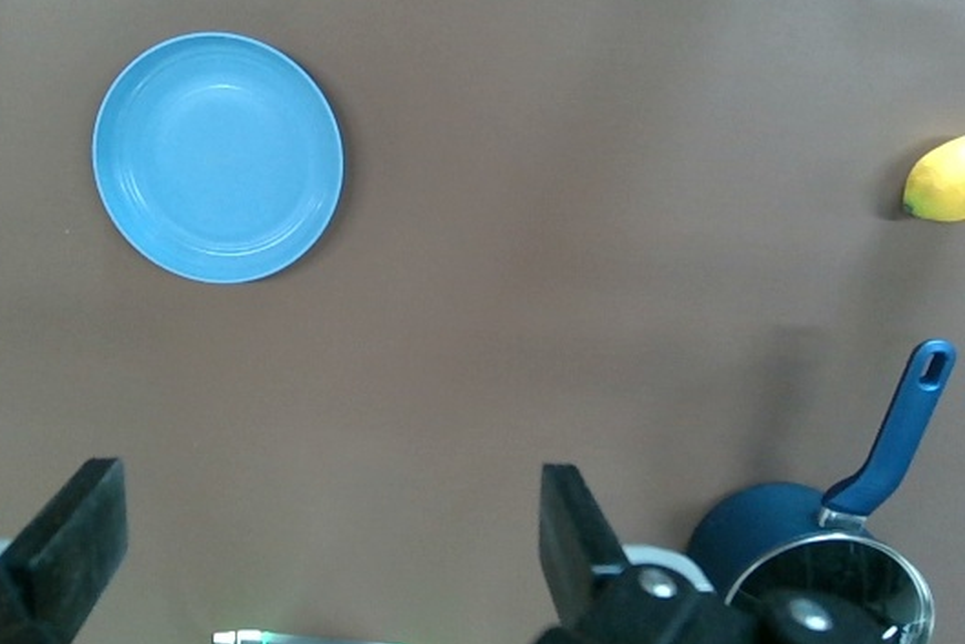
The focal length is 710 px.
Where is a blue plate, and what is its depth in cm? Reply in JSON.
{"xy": [217, 139], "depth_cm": 57.5}
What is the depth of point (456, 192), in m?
0.585
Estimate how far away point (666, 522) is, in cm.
64.6
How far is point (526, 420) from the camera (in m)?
0.627
